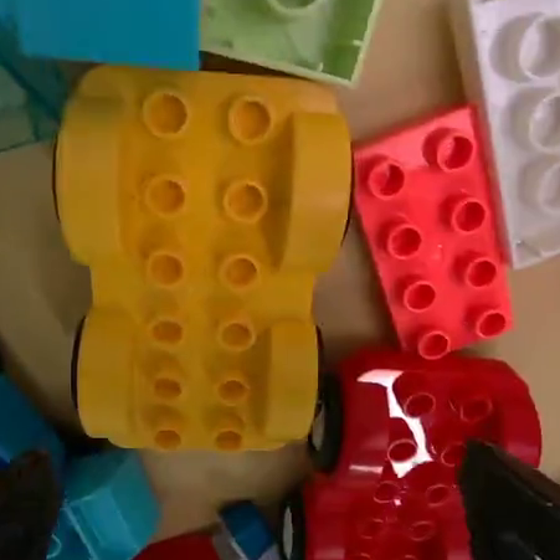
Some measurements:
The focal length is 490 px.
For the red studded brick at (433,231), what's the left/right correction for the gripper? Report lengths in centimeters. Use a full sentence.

The lateral offset of the red studded brick at (433,231) from the gripper fingertips is 4.4 centimeters to the right.

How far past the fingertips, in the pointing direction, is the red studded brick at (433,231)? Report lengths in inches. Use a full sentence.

Projected onto the approach axis, the distance from the fingertips to the red studded brick at (433,231) comes to 1.8 inches.

